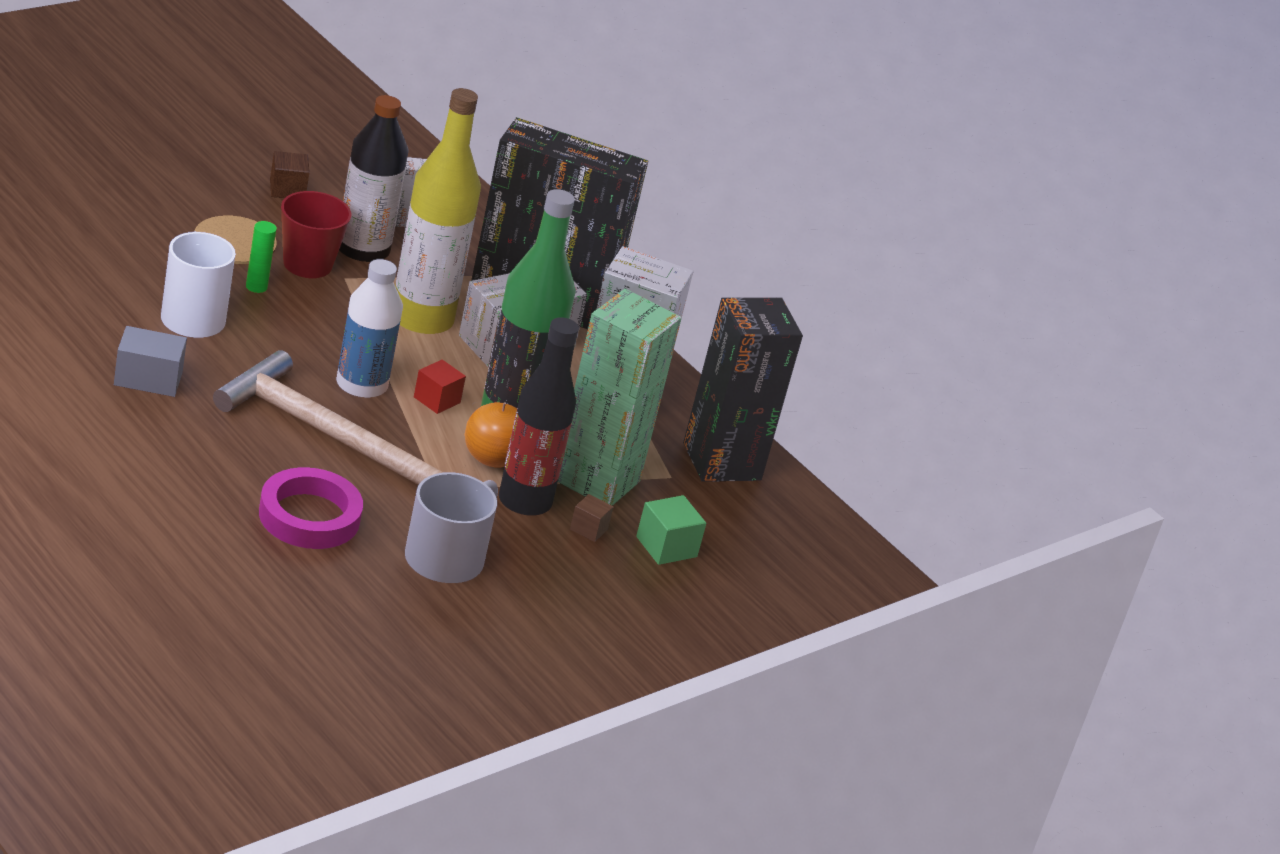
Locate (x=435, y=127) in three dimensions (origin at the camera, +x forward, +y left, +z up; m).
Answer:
(5.201, 0.376, 0.550)

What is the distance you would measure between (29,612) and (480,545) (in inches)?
18.32

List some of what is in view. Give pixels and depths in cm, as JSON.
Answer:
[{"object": "cube", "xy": [439, 386], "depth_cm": 316.5}]

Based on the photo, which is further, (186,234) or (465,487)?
(186,234)

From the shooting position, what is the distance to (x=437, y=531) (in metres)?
2.91

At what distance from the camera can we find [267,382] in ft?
10.25

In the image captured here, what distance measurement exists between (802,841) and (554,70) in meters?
2.94

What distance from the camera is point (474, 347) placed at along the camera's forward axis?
329.2 cm

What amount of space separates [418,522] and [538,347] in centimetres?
28.0

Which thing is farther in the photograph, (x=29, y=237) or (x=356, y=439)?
(x=29, y=237)

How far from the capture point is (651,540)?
9.999 ft

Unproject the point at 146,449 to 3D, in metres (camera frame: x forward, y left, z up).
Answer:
(3.026, 0.527, -0.024)

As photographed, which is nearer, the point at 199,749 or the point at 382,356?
the point at 199,749

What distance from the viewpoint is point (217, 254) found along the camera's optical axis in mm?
3221

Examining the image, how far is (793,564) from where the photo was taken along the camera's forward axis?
10.149ft

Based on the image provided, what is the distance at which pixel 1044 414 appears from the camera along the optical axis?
15.876 feet

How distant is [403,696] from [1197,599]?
2038 mm

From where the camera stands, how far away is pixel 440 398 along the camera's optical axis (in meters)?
3.17
